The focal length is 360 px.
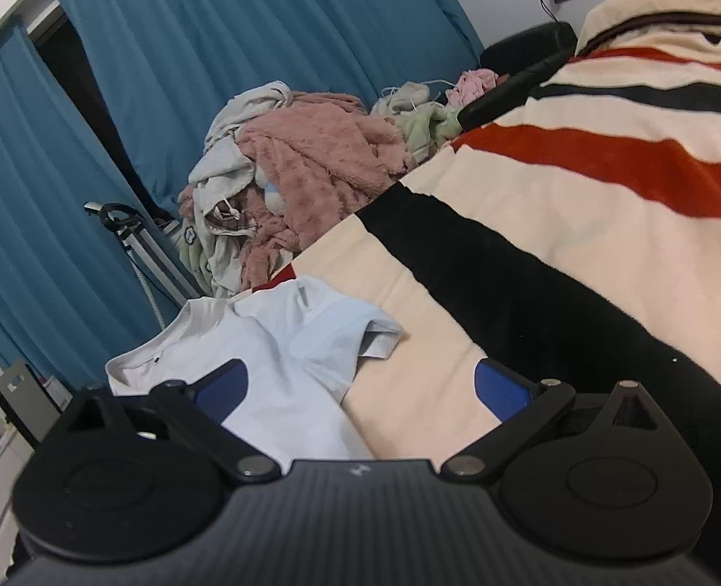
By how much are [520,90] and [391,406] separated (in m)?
0.970

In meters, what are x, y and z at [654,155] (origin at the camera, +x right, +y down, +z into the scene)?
(0.283, -0.128, 0.237)

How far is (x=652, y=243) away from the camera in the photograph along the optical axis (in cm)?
19.5

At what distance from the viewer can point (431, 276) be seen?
0.328 meters

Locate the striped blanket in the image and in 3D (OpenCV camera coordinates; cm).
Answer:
[598, 209], at (20.6, -7.0, 25.4)

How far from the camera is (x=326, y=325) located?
0.306 meters

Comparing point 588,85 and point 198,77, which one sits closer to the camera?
point 588,85

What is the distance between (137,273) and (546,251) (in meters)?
1.411

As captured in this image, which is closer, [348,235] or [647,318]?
[647,318]

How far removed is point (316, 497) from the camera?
5.5cm

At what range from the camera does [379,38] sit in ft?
4.359

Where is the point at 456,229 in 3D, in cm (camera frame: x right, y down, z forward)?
(10.0, -6.6, 36.1)

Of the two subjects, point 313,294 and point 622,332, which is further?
point 313,294

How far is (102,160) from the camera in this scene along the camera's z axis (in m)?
1.191

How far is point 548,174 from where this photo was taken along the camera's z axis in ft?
1.096

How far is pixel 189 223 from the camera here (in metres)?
1.186

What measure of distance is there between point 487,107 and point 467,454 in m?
0.998

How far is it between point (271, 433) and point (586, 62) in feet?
2.573
